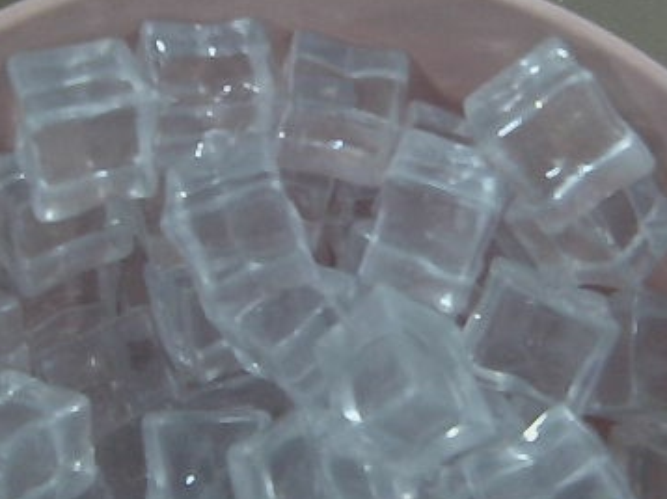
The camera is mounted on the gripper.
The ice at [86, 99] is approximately 2.4 cm in width.
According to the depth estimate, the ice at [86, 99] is 15.1 cm from the camera.
